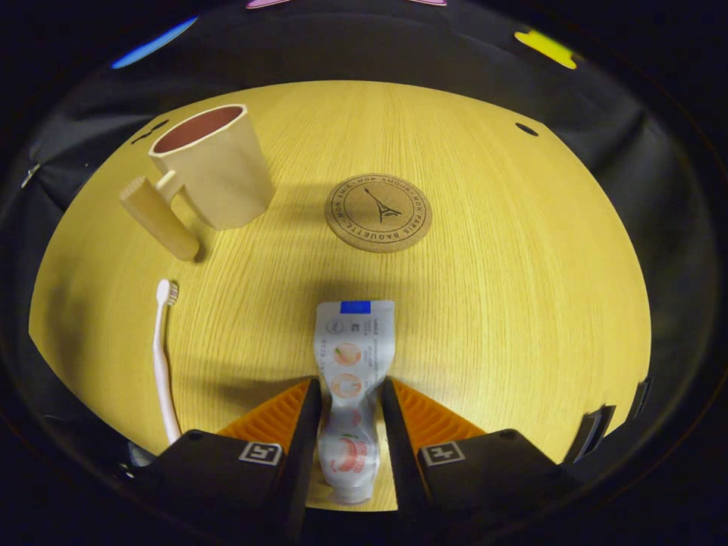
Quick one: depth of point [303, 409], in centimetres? 10.5 centimetres
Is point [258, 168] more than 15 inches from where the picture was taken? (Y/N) N
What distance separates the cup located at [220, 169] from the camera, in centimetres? 13.3 centimetres
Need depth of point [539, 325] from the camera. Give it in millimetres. 171 millimetres
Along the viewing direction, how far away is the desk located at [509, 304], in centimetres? 17.9 centimetres
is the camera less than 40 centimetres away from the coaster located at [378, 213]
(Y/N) Y
